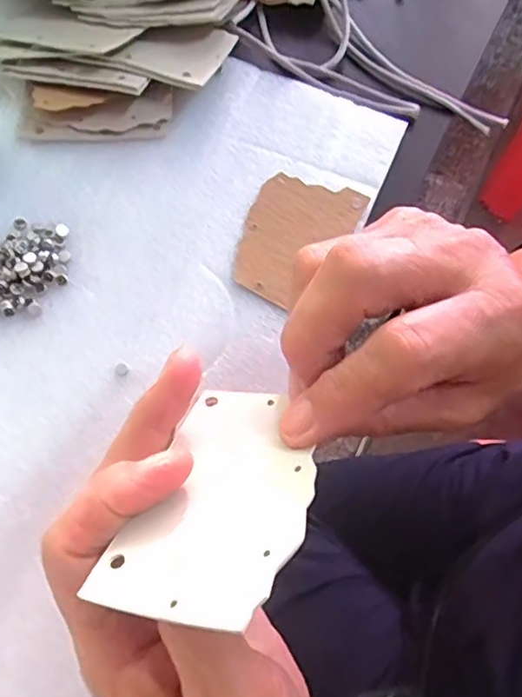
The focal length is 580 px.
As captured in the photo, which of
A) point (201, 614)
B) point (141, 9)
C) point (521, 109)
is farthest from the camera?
point (521, 109)

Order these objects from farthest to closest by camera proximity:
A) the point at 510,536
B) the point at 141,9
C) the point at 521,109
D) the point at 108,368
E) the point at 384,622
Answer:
the point at 521,109 > the point at 384,622 > the point at 510,536 > the point at 141,9 > the point at 108,368

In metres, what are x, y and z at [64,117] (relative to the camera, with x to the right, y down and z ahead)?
(-0.112, -0.132, 0.337)

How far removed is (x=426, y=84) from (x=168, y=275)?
19.2cm

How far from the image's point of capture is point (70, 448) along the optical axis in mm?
285

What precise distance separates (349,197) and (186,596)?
0.234 meters

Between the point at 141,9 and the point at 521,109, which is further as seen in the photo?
the point at 521,109

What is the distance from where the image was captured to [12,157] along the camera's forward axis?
33.4 centimetres

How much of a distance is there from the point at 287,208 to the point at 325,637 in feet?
0.977

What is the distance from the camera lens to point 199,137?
0.333m

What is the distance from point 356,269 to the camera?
0.166m

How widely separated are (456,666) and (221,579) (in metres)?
0.249

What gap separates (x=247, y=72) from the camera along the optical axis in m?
0.349

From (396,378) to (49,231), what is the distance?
227mm

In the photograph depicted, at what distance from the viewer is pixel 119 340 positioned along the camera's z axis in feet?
0.984

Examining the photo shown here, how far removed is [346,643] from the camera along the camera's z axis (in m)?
0.406

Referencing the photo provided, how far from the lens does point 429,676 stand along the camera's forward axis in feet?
1.129

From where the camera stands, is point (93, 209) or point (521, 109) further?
point (521, 109)

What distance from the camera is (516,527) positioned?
1.218 ft

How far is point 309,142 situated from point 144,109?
96 mm

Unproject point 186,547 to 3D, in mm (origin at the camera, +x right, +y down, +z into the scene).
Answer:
(-21, 56, 163)

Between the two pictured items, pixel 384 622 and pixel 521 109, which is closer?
pixel 384 622

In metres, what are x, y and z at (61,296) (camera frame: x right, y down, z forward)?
(-0.105, -0.027, 0.308)
